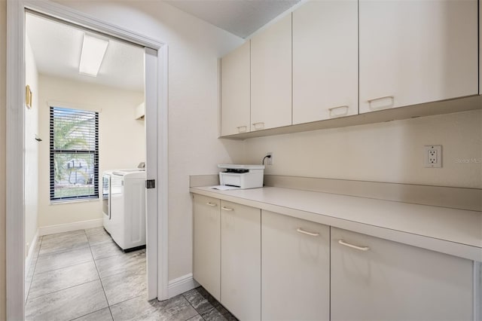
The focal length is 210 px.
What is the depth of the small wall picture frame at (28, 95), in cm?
228.9
